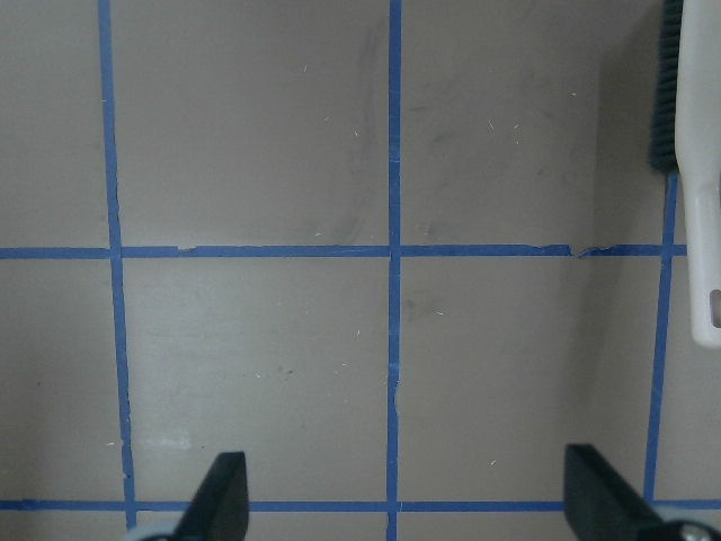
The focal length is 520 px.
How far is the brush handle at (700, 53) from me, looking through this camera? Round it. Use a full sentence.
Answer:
In this image, the depth of the brush handle at (700, 53) is roughly 0.38 m.
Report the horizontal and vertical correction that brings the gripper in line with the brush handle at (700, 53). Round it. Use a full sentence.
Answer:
To point right at the brush handle at (700, 53), I need to shift 0.23 m right and 0.19 m up.
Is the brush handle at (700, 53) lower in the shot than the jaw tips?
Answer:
No.
